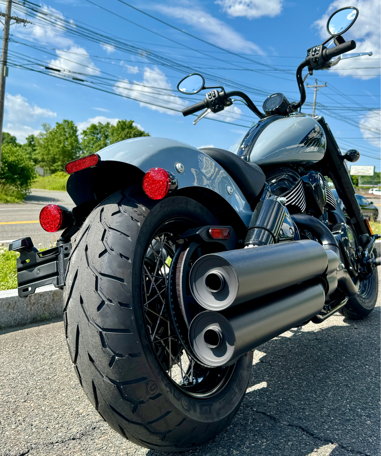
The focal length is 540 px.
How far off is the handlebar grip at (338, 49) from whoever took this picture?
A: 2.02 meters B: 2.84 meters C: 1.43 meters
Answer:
A
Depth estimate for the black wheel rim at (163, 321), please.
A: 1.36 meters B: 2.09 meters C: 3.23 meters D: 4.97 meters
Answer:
A
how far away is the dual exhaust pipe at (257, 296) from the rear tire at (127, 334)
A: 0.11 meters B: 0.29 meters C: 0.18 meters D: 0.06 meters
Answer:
B
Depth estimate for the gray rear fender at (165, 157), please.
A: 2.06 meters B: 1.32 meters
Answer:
B
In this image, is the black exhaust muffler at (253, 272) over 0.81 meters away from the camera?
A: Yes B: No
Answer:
A
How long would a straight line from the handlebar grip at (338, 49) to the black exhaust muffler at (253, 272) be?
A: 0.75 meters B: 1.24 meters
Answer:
B
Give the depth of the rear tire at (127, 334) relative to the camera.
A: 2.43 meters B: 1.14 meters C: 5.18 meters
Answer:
B
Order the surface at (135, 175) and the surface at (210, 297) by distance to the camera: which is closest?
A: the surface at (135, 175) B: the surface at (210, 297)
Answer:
B
